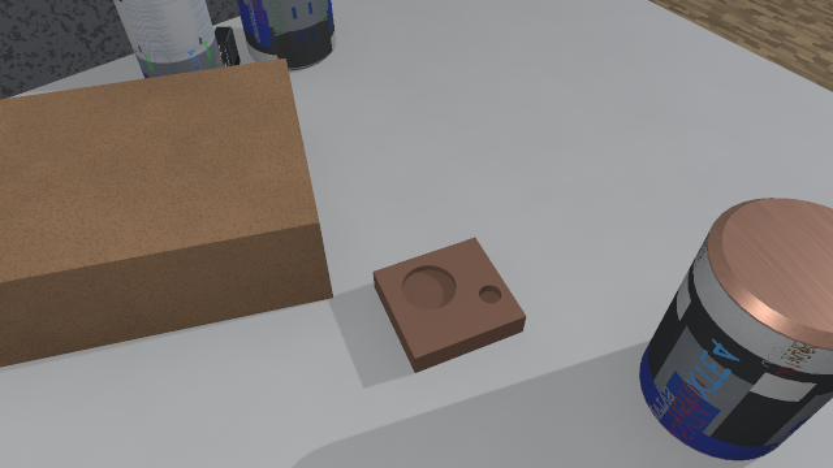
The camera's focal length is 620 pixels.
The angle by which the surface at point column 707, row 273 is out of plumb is 1°.
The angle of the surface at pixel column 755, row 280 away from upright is 90°.
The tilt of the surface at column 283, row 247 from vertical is 0°.
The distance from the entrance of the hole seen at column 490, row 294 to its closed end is 0.6 centimeters.
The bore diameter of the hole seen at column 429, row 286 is 3.1 centimeters.
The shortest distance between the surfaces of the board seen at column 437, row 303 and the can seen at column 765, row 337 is 6.3 centimeters.
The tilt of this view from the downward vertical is 41°.
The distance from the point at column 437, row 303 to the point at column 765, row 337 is 16.4 centimeters.
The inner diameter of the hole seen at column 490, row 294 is 1.2 centimeters.
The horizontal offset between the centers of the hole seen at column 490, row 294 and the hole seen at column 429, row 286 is 3.4 centimeters.
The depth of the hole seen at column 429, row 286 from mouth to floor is 0.4 centimeters.
